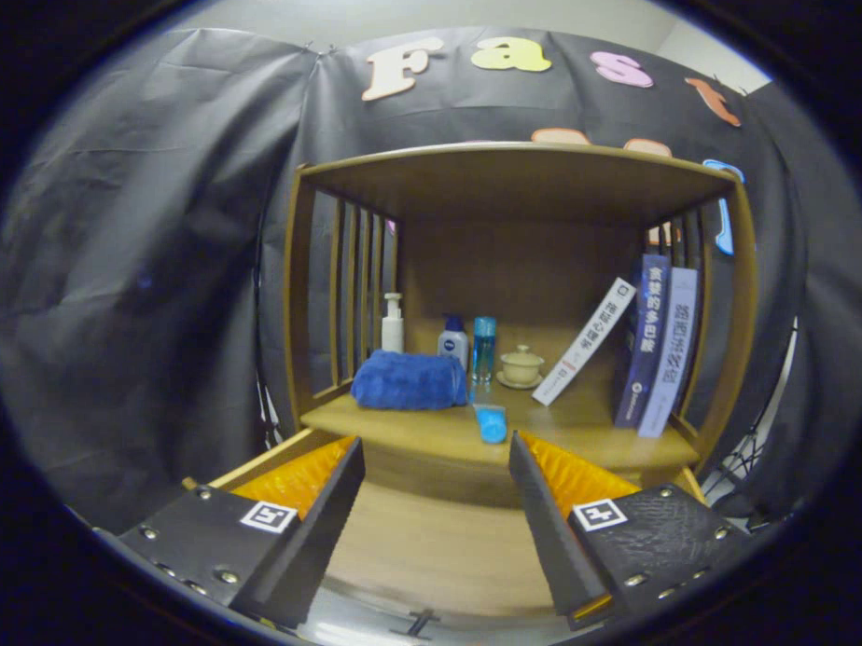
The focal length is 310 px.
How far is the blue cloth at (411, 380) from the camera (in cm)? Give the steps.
Real size ≈ 16.1 cm
Edges: (355, 378), (466, 383)
Size in the image = √((466 - 355)² + (383 - 378)²) = 111 px
Depth = focal length · real size / size in the image = 310 · 16.1 / 111 = 45.0 cm
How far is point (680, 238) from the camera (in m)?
0.36
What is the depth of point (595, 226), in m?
0.55
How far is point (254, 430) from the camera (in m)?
0.64
